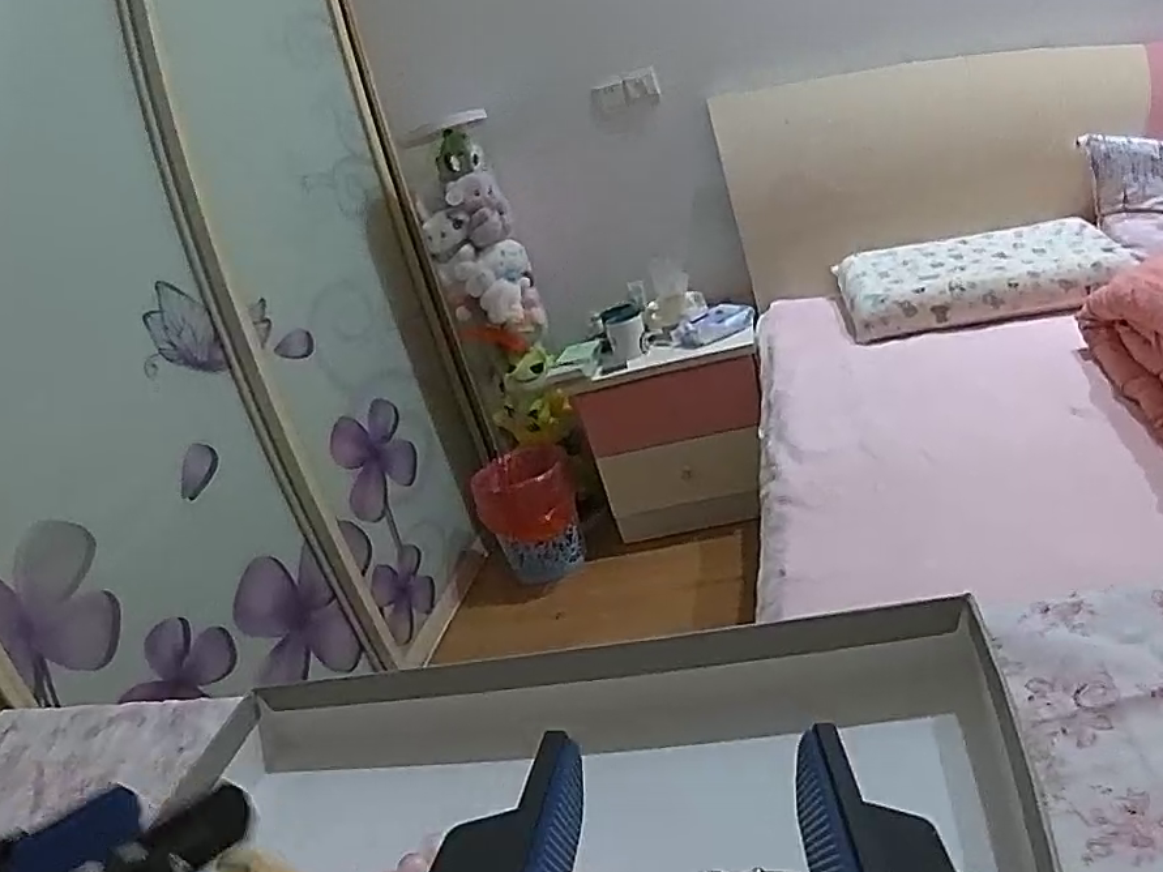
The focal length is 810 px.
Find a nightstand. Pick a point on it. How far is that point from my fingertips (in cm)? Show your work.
Where the fingertips would meet: at (697, 771), depth ≈ 12.9 cm
Nightstand: at (674, 417), depth ≈ 188.9 cm
Ahead = object depth - fingertip depth = 188.9 - 12.9 = 176.0 cm
Right of the fingertips ≈ -4.1 cm
Down from the fingertips ≈ -34.8 cm
Total distance = sqrt(ahead^2 + right^2 + down^2) = sqrt(176.0^2 + (-4.1)^2 + (-34.8)^2) = 179.5 cm
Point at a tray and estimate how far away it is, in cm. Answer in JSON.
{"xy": [688, 729], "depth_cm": 29.8}
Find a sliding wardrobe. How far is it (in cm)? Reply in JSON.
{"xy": [50, 346], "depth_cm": 91.1}
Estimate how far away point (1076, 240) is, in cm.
158.4
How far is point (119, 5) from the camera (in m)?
0.971
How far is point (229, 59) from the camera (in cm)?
129.5
